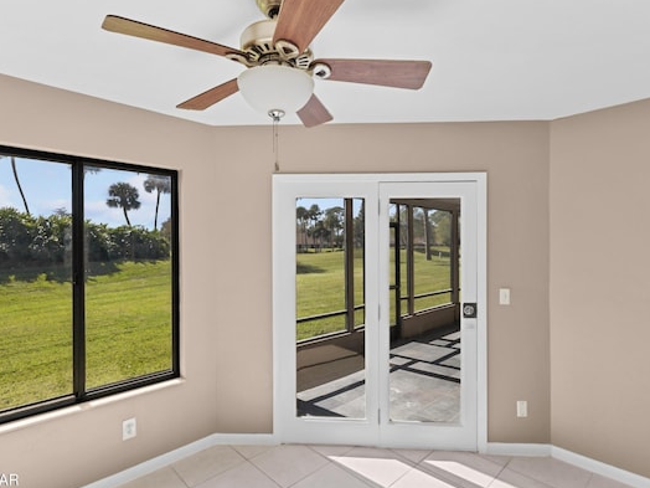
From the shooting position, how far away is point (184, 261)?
9.42 feet

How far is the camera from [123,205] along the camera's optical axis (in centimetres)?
268

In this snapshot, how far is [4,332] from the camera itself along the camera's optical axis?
7.21 ft

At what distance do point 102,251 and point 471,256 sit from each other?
98.9 inches

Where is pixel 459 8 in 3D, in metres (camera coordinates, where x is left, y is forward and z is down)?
(-0.50, 1.51, -0.88)

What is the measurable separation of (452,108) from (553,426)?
2.29 metres

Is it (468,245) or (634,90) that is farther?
(468,245)

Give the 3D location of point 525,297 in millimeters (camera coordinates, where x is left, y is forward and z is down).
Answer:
(-1412, 2913, 375)

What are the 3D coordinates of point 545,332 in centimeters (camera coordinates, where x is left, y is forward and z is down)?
(-155, 291, 62)

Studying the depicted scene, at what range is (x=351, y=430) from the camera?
9.87ft

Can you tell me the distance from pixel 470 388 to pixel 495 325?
48cm

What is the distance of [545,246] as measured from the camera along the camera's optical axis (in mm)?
2894

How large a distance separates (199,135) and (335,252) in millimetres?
1313

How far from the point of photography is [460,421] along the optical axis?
2968 mm

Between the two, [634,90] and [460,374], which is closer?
[634,90]

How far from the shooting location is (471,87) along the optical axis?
2282 mm

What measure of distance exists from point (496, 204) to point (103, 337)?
2.81m

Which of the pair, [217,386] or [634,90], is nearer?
[634,90]

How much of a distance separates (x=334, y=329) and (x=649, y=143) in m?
2.33

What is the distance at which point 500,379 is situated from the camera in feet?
9.63

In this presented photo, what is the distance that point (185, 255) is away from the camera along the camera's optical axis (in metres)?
2.87
